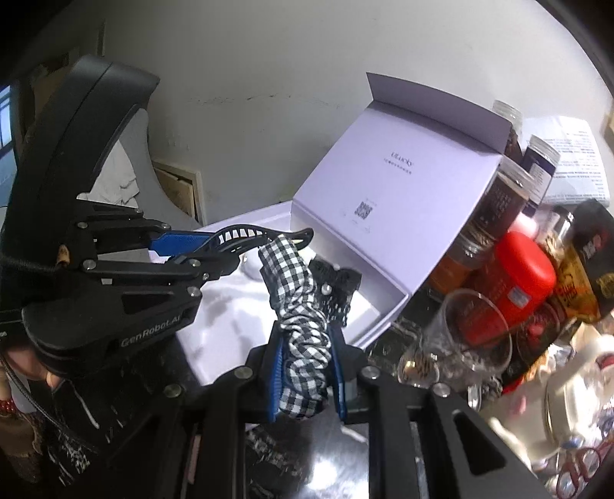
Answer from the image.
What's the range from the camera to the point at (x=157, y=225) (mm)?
136
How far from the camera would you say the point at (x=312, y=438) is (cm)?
18.0
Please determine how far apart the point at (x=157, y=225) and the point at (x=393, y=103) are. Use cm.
36.4
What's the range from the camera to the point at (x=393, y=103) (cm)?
28.8
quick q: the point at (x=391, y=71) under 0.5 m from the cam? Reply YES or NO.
YES
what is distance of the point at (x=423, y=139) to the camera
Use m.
0.260
